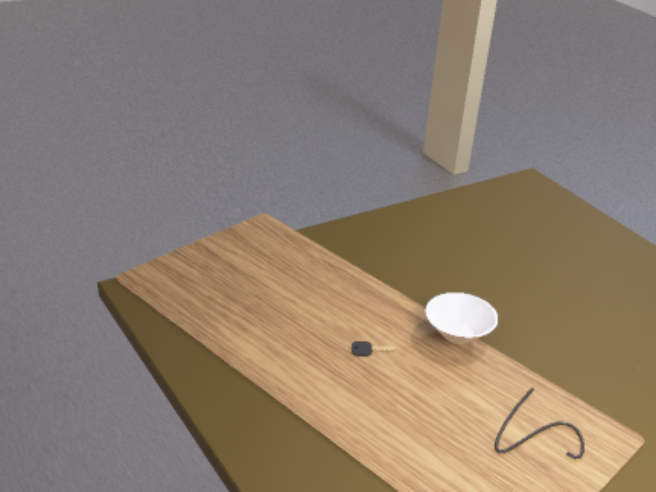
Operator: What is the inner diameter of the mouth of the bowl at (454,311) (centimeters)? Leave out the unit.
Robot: 9.1
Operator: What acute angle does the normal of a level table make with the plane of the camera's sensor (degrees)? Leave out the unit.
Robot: 32
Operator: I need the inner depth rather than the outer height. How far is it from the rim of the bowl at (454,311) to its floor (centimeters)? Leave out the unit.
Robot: 3.1
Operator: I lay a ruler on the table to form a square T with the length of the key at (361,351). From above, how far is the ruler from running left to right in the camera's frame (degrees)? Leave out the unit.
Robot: 86
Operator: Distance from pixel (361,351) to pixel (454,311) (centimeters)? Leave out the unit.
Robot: 15.1
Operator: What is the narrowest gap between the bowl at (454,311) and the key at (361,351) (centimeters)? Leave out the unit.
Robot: 5.7
